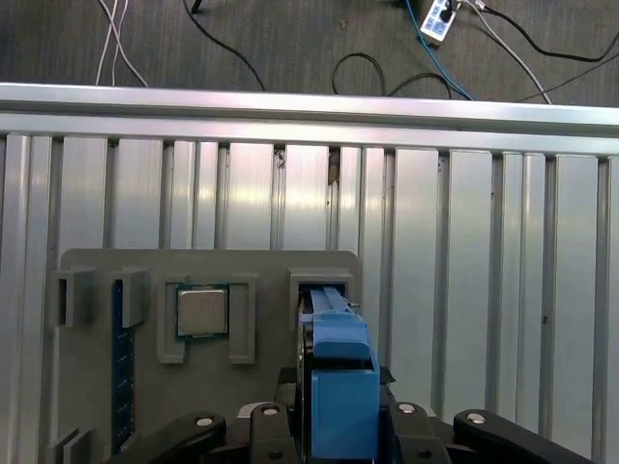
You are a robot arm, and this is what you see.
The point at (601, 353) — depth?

28.0 cm.

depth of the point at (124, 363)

25.1 cm.

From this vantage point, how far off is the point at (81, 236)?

27.4 cm.

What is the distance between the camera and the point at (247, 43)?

113.3 cm.

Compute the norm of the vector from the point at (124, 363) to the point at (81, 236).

9.7 cm.

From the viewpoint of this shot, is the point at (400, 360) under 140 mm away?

No.

